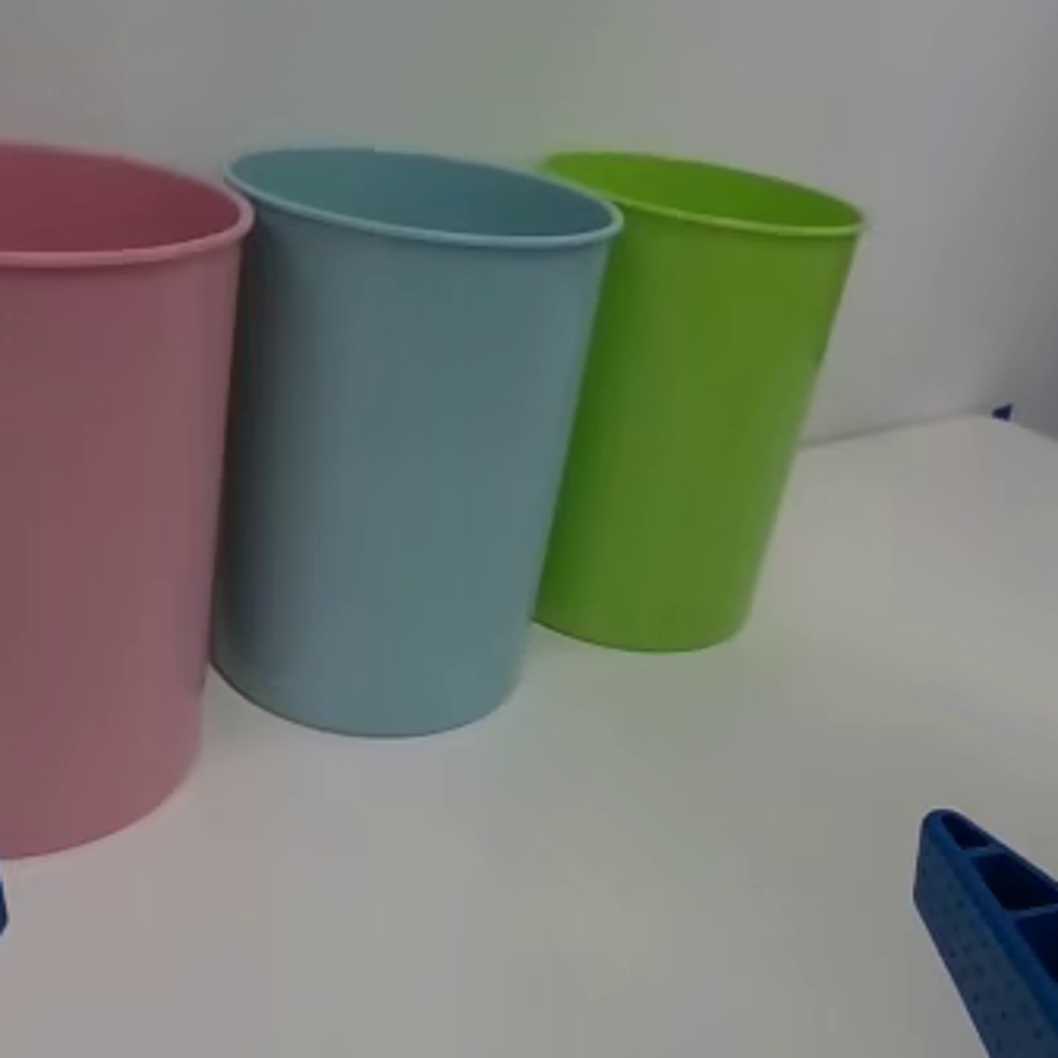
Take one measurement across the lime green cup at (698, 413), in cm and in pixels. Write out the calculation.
Actual size ≈ 26.0 cm
Endpoints: (695, 650), (702, 165)
Size in the image = sqrt((702 - 695)^2 + (650 - 165)^2) = 485 px
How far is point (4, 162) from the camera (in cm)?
48.0
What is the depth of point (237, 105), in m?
0.55
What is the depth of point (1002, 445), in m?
0.99
